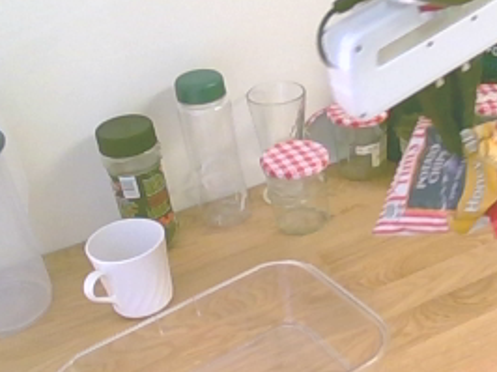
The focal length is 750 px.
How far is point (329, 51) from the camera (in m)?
0.557
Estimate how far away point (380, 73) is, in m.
0.574
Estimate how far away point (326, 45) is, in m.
0.553
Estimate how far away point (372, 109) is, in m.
0.589
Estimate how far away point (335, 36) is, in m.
0.552
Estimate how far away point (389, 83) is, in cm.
58.4
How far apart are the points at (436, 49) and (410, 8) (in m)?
0.046
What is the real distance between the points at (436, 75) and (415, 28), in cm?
4.8
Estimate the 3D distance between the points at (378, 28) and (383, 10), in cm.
1.7
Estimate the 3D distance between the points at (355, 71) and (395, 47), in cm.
3.8
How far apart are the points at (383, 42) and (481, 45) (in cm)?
9.8
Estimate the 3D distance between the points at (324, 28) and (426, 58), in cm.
9.2
